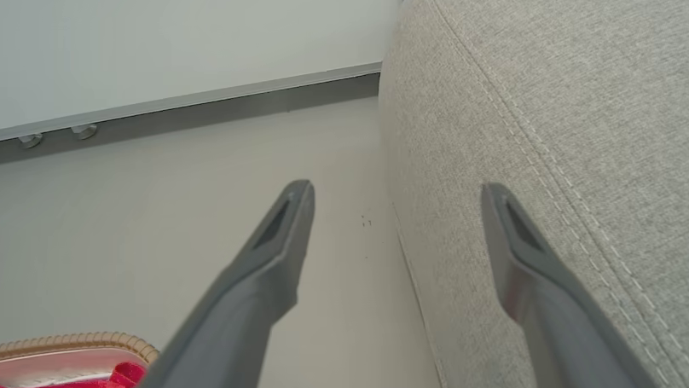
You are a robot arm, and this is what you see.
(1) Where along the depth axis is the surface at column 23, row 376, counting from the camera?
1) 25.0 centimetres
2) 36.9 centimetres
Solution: 2
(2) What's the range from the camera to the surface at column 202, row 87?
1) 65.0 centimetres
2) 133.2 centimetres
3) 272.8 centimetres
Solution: 1
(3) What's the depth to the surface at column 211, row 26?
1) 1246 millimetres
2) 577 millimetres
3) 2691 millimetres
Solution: 2
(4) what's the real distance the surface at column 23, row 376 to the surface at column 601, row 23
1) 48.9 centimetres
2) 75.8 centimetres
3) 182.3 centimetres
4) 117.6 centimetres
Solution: 1
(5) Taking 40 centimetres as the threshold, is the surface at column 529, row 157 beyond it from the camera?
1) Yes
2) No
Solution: 2
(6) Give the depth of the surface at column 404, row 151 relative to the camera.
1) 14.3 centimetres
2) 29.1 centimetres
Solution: 2
